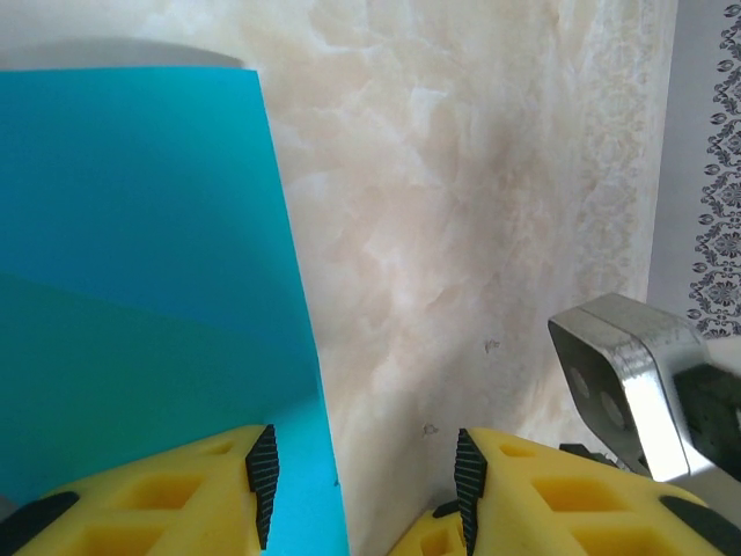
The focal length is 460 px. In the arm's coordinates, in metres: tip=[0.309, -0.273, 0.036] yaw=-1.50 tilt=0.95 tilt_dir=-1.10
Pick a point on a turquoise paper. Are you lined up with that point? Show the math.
Turquoise paper: pixel (155, 327)
Spot straight below the gripper: (306, 425)
Gap right in the image ≈ -0.034 m
Gap up in the image ≈ 0.029 m
Image right, in the arm's axes = (cos(yaw), sin(yaw)) = (cos(-1.50), sin(-1.50)) = (0.071, -0.997)
Image up, in the arm's axes = (-sin(yaw), cos(yaw)) = (0.997, 0.071)
Move = gap right * image right + gap up * image up = -0.034 * (0.071, -0.997) + 0.029 * (0.997, 0.071) = (0.026, 0.036) m
New position = tip + move = (0.309, -0.273) + (0.026, 0.036) = (0.335, -0.237) m
Distance to move = sqrt(0.026^2 + 0.036^2) = 0.044 m
Lined up (within 0.02 m)? 0.044 >= 0.02, so no
